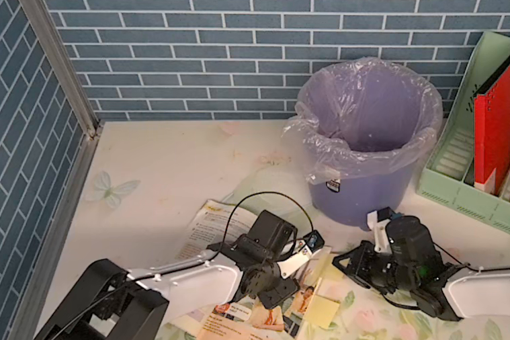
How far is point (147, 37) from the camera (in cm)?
108.2
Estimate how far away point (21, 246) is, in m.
0.972
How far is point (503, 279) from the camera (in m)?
0.599
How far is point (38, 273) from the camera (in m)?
1.025
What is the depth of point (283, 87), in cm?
118.5
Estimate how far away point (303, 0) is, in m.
1.007
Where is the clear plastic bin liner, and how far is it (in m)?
(355, 115), 1.023 m
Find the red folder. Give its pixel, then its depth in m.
(500, 105), 0.904 m
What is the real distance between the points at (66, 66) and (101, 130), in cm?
17.8
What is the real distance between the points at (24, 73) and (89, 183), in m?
0.267
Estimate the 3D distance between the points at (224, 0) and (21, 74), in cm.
42.8
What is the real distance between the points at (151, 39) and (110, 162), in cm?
30.4
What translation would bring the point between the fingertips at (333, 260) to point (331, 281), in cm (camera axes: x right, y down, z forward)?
-0.4, 4.0, -0.3
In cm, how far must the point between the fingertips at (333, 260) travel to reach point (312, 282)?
6.0
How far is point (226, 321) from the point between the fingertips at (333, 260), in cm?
22.5
